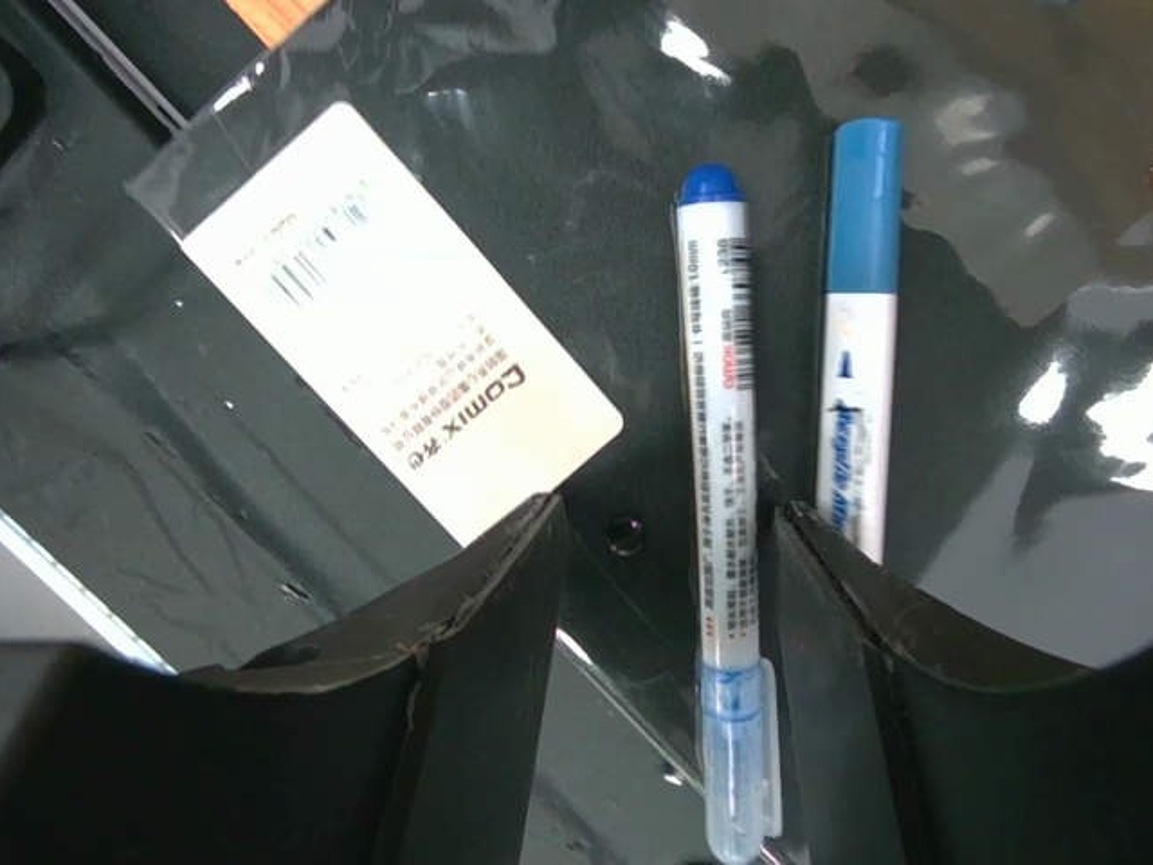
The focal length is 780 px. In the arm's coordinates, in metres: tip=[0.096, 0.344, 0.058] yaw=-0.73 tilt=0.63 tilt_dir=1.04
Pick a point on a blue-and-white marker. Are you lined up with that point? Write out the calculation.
Blue-and-white marker: at (867, 143)
Going straight down, the gripper lands at: (670, 503)
Offset right in the image ≈ 0.035 m
Offset up in the image ≈ 0.069 m
Image right, in the arm's axes = (cos(yaw), sin(yaw)) = (cos(-0.73), sin(-0.73)) = (0.745, -0.667)
Image up, in the arm's axes = (-sin(yaw), cos(yaw)) = (0.667, 0.745)
Move = offset right · image right + offset up · image up = 0.035 · (0.745, -0.667) + 0.069 · (0.667, 0.745) = (0.072, 0.028) m
Target = tip + move = (0.096, 0.344) + (0.072, 0.028) = (0.168, 0.372) m
Distance to move = √(0.072² + 0.028²) = 0.077 m
Lined up (within 0.02 m)? 0.077 ≥ 0.02, so no
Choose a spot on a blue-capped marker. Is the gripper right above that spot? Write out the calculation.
Blue-capped marker: at (743, 815)
Going straight down, the gripper lands at: (670, 503)
Offset right in the image ≈ 0.017 m
Offset up in the image ≈ -0.070 m
Image right, in the arm's axes = (cos(yaw), sin(yaw)) = (cos(-0.73), sin(-0.73)) = (0.745, -0.667)
Image up, in the arm's axes = (-sin(yaw), cos(yaw)) = (0.667, 0.745)
Move = offset right · image right + offset up · image up = 0.017 · (0.745, -0.667) + (-0.070) · (0.667, 0.745) = (-0.034, -0.063) m
Target = tip + move = (0.096, 0.344) + (-0.034, -0.063) = (0.062, 0.281) m
Distance to move = √((-0.034)² + (-0.063)²) = 0.072 m
Lined up (within 0.02 m)? 0.072 ≥ 0.02, so no
